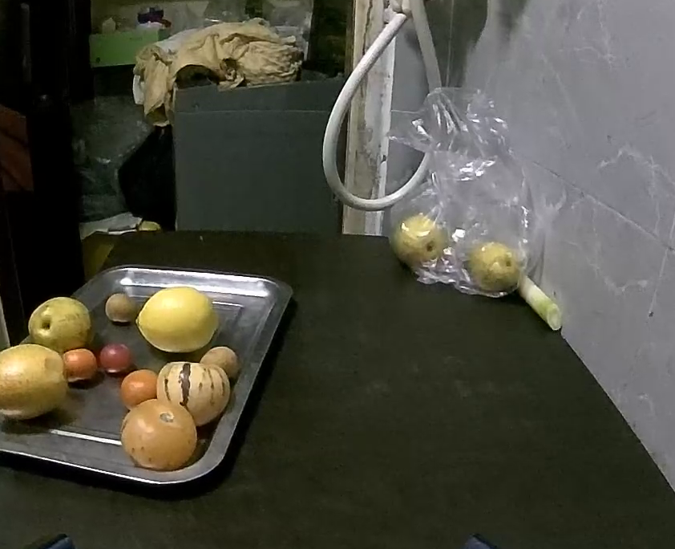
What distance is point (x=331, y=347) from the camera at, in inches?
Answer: 20.4 inches
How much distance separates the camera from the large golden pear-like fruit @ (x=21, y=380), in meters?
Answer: 0.362 meters
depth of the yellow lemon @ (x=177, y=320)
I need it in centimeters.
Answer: 46.0 centimeters
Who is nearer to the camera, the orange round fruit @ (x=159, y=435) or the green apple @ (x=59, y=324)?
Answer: The orange round fruit
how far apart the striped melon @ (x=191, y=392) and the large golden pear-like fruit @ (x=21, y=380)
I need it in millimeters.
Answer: 121 millimeters
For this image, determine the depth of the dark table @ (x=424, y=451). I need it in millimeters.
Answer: 397 millimeters
